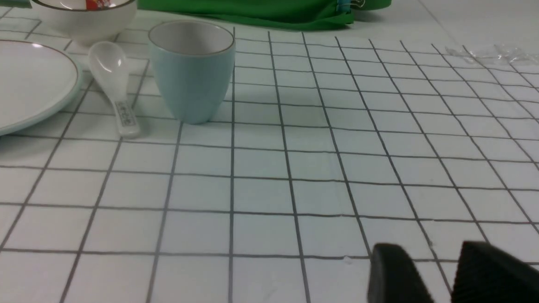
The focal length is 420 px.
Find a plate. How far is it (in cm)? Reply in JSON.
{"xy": [27, 76], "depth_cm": 40.9}
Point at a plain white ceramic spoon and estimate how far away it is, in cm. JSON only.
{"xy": [108, 66], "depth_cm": 42.3}
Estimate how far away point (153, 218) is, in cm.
29.9
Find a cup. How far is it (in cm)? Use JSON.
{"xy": [190, 45], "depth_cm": 38.8}
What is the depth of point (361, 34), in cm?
62.3
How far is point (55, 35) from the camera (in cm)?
50.1
